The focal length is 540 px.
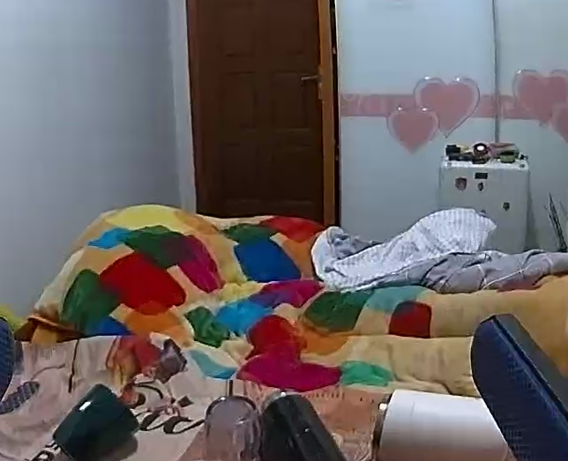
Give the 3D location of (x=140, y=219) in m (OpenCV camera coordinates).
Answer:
(-0.360, -0.024, 1.343)

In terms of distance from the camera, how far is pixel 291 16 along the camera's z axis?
114.93 inches

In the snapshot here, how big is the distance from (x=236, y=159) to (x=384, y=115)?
1.153 m

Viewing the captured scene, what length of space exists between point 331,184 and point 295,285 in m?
1.347

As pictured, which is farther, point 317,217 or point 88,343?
point 317,217

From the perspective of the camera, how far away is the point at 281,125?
3.112 metres

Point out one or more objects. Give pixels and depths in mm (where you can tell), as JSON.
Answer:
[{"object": "clear cup", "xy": [235, 427]}, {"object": "white cup", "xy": [440, 432], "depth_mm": 513}, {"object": "dark green cup", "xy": [93, 420], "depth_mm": 570}]

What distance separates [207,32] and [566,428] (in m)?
3.256

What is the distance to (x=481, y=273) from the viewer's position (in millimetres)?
1028

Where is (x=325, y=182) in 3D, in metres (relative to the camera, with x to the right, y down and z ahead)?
(0.187, -0.215, 2.480)

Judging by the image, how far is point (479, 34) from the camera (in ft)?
7.067

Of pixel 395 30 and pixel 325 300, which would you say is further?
pixel 395 30

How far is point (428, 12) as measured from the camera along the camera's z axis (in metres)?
2.186

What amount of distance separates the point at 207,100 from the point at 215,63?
230mm

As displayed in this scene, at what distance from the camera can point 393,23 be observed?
2.237 m

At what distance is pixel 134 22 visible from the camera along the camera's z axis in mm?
2674

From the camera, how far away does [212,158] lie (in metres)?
3.287

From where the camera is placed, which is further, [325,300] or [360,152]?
[360,152]
